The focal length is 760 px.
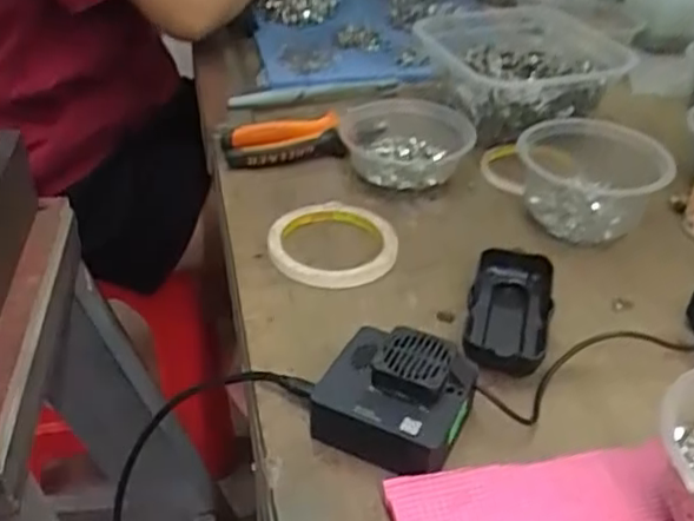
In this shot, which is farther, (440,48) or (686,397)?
(440,48)

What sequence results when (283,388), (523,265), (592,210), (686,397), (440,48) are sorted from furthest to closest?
(440,48) > (592,210) > (523,265) > (283,388) > (686,397)

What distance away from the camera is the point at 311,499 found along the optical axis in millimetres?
412

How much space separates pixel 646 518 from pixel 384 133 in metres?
0.41

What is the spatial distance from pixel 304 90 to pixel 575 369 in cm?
41.9

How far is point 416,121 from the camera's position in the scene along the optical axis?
27.00 inches

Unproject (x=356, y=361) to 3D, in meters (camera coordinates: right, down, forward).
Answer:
(0.005, 0.059, 0.446)

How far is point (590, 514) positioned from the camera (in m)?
0.40

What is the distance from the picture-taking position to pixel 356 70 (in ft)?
2.68

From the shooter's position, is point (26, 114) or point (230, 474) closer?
point (26, 114)

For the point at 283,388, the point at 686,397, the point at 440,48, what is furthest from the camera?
the point at 440,48

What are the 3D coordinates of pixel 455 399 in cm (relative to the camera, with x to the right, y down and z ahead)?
(6.0, 7.6, 42.4)

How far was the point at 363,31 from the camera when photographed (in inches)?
33.87

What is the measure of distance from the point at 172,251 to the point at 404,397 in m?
0.57

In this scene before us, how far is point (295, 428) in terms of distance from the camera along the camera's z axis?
1.445 feet

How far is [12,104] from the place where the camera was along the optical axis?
3.110 ft

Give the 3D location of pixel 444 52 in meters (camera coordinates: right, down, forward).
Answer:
(0.103, -0.220, 0.814)

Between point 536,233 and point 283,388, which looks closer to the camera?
point 283,388

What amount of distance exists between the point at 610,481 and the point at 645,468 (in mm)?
22

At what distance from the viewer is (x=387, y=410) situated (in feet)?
1.37

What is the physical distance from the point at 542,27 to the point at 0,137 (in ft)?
1.89

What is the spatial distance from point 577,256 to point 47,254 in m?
0.42

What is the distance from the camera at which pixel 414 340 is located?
44.3cm
